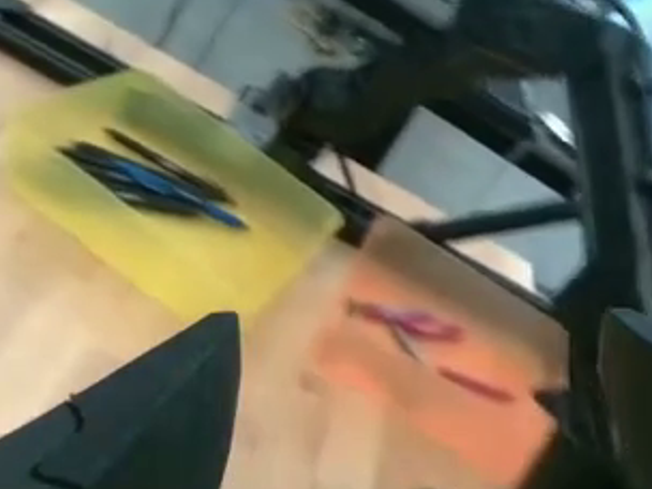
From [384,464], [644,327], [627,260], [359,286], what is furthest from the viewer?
[359,286]

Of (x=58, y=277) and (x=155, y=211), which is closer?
(x=58, y=277)

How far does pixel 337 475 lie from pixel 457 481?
11.7 cm

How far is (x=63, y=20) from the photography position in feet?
2.66

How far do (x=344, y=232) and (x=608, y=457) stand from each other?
46.7cm

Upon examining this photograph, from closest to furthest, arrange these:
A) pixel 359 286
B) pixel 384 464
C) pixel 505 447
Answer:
pixel 384 464 < pixel 505 447 < pixel 359 286

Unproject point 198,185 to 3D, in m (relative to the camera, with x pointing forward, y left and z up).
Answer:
(0.687, 0.124, 0.058)

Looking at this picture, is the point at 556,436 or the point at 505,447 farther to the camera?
the point at 505,447

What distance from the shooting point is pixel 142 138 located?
0.71 metres

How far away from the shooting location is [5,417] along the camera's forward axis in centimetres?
43.9

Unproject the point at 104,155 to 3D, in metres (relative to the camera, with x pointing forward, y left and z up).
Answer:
(0.654, 0.206, 0.083)

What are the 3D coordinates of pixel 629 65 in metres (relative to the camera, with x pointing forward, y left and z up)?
(0.387, -0.174, 0.103)

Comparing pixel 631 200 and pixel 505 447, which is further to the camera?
pixel 505 447

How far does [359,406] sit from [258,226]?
210mm

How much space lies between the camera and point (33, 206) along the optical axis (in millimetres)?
579

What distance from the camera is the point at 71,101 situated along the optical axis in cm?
62.8

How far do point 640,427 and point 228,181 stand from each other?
25.44 inches

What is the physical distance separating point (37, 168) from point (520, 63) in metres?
0.38

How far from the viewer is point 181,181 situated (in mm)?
678

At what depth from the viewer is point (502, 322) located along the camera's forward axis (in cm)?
75.4

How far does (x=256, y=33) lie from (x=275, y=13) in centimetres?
34.3

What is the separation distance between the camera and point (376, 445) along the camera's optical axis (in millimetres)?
565

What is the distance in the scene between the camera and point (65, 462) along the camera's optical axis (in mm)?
63
